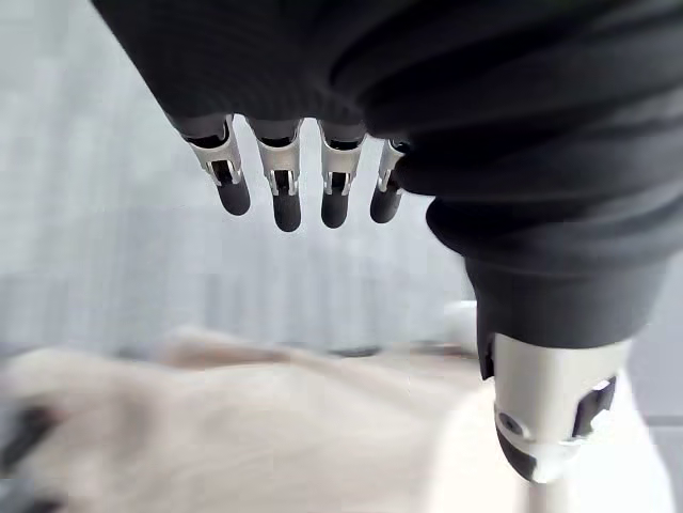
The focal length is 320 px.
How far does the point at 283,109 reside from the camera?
0.083 meters

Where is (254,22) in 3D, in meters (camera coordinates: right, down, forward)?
(-0.017, -0.044, 0.059)

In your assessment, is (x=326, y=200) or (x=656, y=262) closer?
(x=656, y=262)

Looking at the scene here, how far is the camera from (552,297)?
6.1 cm

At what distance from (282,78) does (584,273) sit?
0.234 ft

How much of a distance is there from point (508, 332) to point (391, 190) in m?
0.094

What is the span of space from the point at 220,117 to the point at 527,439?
130mm

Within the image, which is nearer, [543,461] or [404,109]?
[404,109]

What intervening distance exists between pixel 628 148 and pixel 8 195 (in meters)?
0.769

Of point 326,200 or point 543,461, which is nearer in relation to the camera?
point 543,461

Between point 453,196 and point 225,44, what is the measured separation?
5.4cm

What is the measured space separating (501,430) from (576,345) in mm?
42

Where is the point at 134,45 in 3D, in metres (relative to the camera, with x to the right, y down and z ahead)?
(-0.046, -0.047, 0.069)

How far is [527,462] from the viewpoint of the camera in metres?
0.090

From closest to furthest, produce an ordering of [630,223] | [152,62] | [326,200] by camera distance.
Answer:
[630,223], [152,62], [326,200]

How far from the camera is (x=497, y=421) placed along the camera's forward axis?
92mm

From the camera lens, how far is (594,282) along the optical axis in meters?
0.056

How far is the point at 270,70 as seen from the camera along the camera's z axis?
0.069 meters

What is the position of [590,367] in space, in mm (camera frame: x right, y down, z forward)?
(50, 21, 67)

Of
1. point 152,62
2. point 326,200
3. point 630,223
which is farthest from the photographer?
point 326,200

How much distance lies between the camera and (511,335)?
0.071 meters

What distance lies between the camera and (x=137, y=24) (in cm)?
6.3

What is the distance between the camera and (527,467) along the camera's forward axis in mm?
92
